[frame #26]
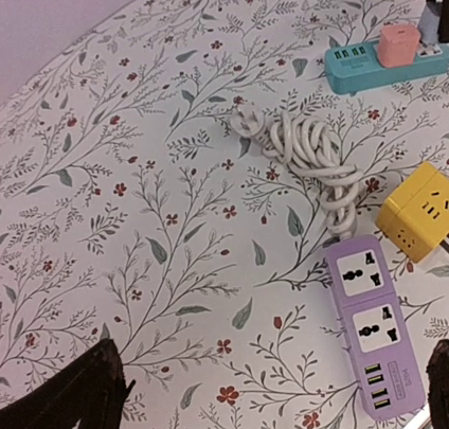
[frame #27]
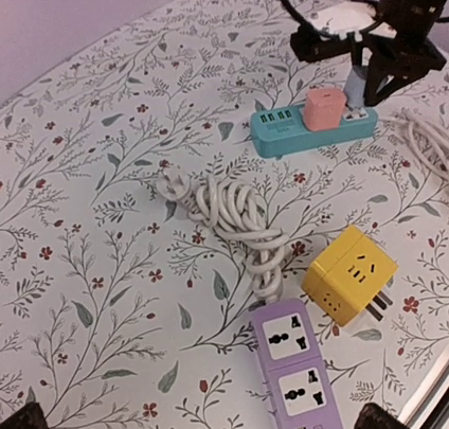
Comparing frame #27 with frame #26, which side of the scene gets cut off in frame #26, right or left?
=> right
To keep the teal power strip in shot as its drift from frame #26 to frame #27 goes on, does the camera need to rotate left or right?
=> left
